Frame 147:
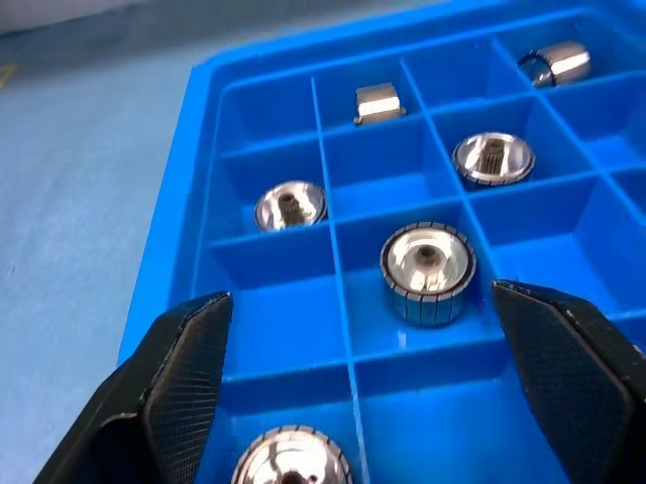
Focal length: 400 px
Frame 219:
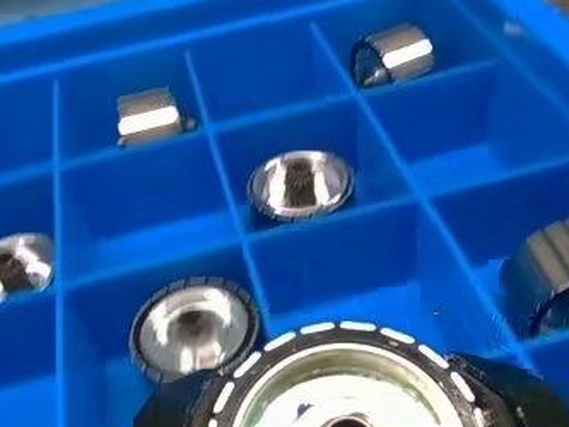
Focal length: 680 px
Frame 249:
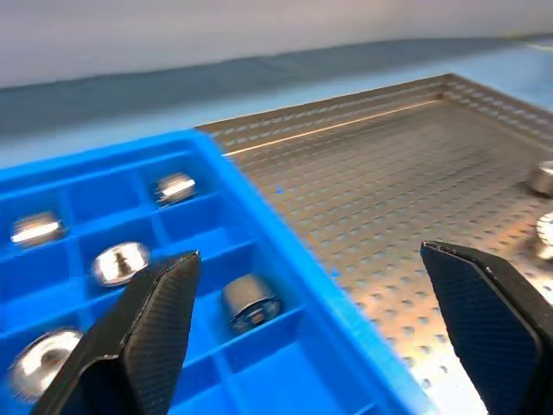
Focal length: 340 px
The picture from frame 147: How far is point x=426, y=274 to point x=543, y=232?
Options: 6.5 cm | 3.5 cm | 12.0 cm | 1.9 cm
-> 6.5 cm
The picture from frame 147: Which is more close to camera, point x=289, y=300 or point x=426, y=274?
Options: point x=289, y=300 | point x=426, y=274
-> point x=426, y=274
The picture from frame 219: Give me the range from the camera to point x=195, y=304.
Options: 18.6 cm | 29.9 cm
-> 18.6 cm
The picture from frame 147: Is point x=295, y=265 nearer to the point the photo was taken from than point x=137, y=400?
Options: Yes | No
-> No
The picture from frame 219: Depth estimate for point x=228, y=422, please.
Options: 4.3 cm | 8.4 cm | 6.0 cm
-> 8.4 cm
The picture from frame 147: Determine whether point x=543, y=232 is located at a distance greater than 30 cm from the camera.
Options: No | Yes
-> No
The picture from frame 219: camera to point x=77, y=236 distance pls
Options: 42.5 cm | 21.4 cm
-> 21.4 cm
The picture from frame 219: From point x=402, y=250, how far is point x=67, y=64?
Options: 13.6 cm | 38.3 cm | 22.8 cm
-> 13.6 cm
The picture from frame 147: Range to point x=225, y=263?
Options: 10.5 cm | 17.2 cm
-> 17.2 cm
